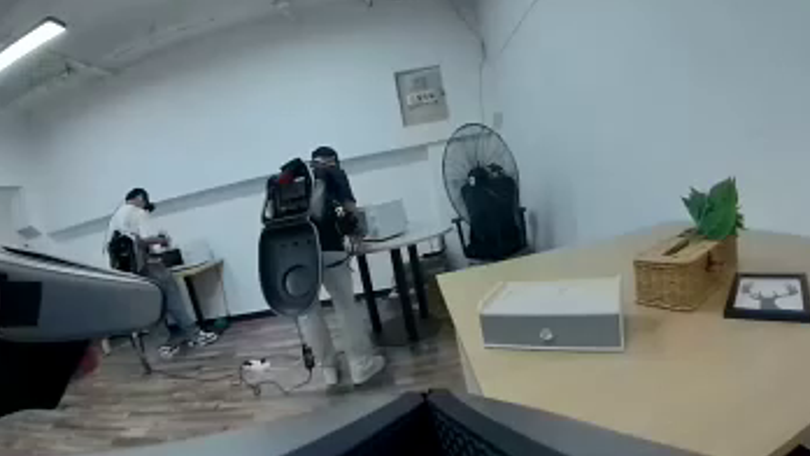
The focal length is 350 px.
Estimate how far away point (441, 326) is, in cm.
261.0
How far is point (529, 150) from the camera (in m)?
2.75
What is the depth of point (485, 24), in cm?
302.3
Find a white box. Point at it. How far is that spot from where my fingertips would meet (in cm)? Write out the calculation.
Where the fingertips would meet: pixel (408, 388), depth ≈ 10.7 cm
White box: pixel (555, 315), depth ≈ 54.4 cm
Forward = object depth − fingertip depth = 54.4 − 10.7 = 43.7 cm
Right of the fingertips ≈ 21.0 cm
Down from the fingertips ≈ 9.6 cm
Distance = √(forward² + right² + down²) = √(43.7² + 21.0² + 9.6²) = 49.4 cm
